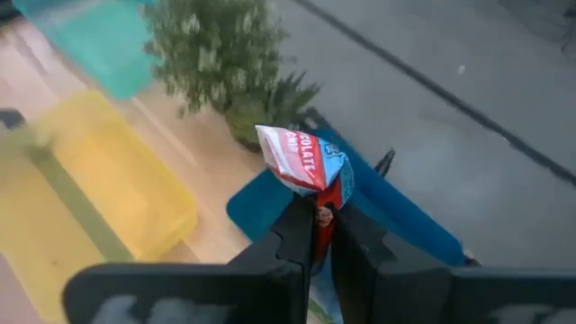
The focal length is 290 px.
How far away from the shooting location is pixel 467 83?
1.93m

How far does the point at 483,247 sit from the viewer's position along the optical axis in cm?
141.8

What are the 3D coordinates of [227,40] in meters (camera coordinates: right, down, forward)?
(-0.072, -0.142, 0.342)

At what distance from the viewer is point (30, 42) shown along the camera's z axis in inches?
20.95

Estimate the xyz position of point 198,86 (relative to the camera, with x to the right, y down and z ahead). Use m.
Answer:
(-0.115, -0.093, 0.369)

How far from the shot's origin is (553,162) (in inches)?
66.64

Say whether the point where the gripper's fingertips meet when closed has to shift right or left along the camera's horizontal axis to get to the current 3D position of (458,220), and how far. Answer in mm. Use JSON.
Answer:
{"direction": "right", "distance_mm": 867}

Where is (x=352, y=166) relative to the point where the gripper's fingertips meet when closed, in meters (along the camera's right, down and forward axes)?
(0.086, -0.009, 0.323)

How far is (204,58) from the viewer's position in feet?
1.12

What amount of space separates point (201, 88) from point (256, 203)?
176mm

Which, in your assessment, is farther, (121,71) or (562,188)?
(562,188)

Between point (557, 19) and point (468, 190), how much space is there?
79.39 inches

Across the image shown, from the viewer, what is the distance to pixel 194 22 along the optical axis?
1.067 feet

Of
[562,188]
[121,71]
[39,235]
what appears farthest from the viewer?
[562,188]

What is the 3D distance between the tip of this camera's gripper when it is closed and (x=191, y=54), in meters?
0.31

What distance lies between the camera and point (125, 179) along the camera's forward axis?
1.430 feet

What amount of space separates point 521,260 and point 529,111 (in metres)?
1.03

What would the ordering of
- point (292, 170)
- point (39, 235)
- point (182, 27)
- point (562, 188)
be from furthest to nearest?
1. point (562, 188)
2. point (39, 235)
3. point (182, 27)
4. point (292, 170)

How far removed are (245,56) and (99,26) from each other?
41.4 centimetres

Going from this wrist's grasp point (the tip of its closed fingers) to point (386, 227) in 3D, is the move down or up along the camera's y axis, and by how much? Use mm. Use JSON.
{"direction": "down", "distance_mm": 83}

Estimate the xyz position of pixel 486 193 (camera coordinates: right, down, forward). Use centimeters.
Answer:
(108.2, 18.7, 155.8)

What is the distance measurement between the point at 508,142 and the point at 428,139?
51.4 centimetres

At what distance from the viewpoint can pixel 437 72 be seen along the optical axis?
6.386 feet

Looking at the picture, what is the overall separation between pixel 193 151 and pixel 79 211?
0.18m

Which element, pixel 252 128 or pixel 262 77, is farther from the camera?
pixel 252 128

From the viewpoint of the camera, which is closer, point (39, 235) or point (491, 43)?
point (39, 235)

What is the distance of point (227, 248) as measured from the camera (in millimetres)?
406
